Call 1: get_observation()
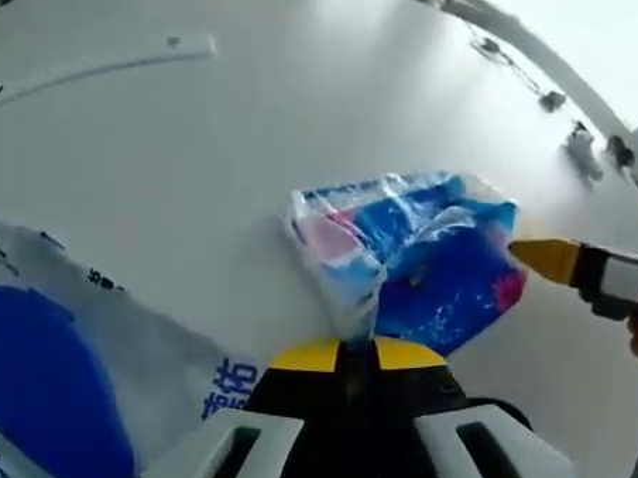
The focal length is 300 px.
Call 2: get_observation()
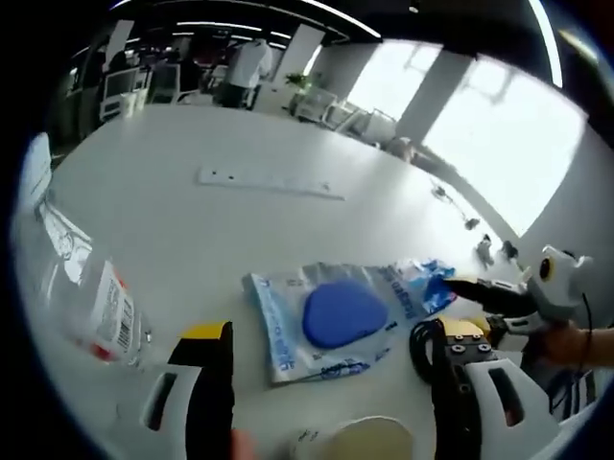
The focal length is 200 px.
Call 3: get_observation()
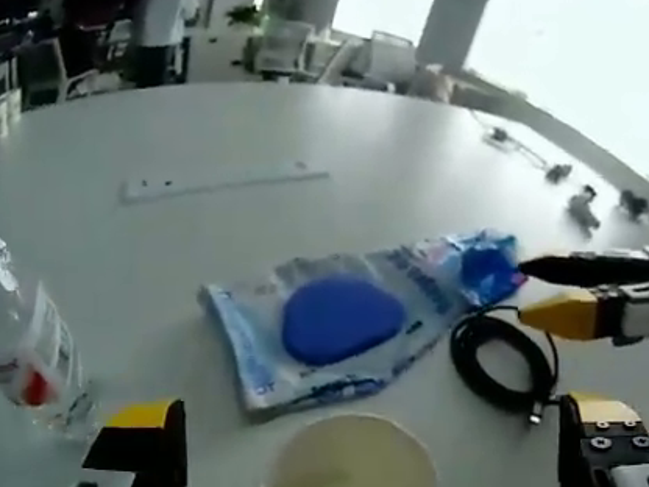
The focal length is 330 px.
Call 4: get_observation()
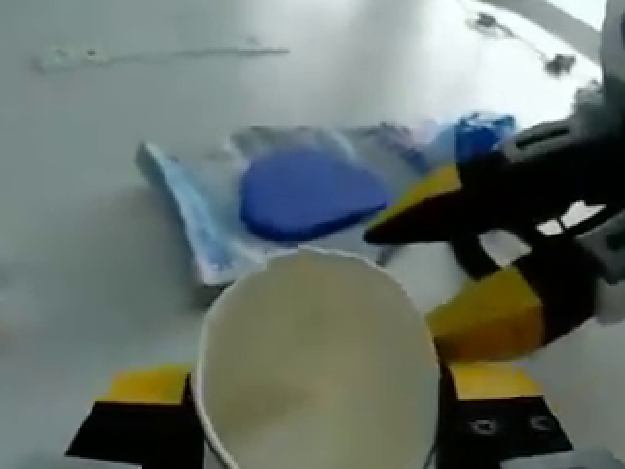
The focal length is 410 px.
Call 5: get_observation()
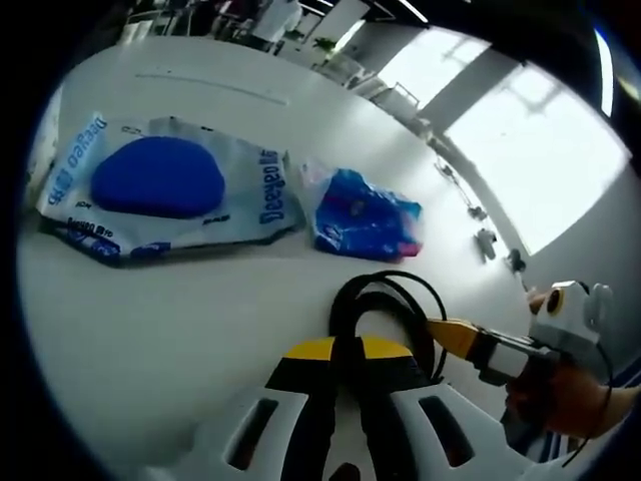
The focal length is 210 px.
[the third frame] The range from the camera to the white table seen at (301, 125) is 65 centimetres.
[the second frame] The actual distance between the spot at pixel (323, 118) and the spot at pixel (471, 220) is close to 271 centimetres.
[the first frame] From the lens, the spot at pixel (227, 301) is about 13 centimetres away.
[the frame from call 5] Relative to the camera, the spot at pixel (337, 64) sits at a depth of 210 centimetres.
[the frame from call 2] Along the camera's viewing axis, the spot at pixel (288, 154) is 49 centimetres out.
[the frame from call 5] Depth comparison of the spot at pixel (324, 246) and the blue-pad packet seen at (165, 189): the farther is the spot at pixel (324, 246).
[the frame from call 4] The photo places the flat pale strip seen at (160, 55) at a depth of 39 centimetres.
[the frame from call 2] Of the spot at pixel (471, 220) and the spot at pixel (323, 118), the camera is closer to the spot at pixel (471, 220).
